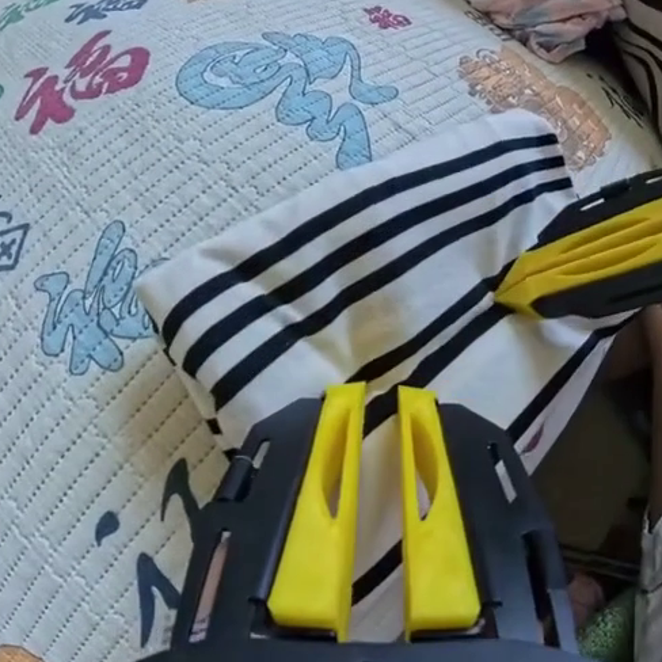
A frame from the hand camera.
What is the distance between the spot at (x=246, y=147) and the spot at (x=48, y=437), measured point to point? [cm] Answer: 21.5 centimetres.
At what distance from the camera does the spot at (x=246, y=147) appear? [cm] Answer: 24.6 centimetres.
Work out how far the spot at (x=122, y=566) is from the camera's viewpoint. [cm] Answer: 15.9 centimetres.
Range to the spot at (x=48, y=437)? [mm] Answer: 172 millimetres.
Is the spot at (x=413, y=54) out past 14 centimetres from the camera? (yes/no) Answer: Yes.
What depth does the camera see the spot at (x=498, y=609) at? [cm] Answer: 5.1 centimetres.
